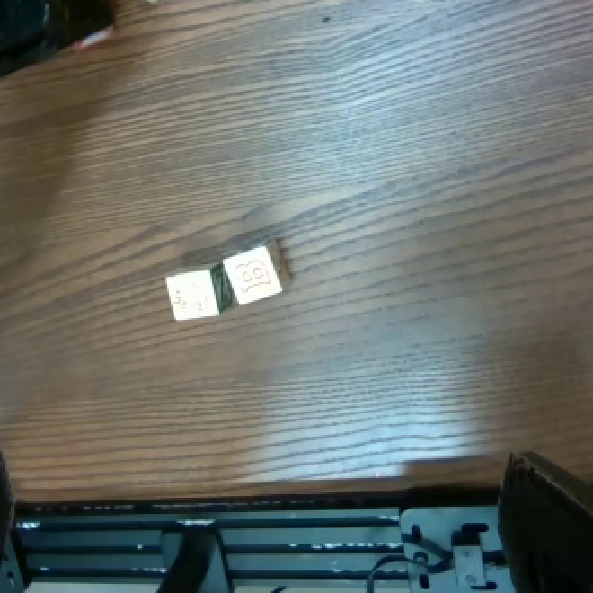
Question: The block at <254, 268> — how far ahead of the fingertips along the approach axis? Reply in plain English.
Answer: Ignoring sideways offset, the block at <254, 268> is ahead of the fingertips along the gripper's pointing direction by 25.2 centimetres.

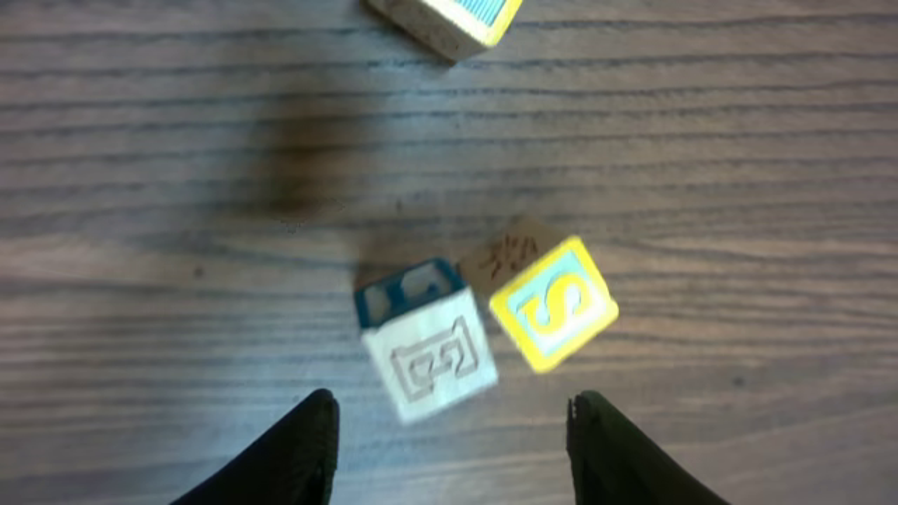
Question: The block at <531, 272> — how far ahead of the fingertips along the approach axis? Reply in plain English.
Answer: Ignoring sideways offset, the block at <531, 272> is ahead of the fingertips along the gripper's pointing direction by 3.3 centimetres.

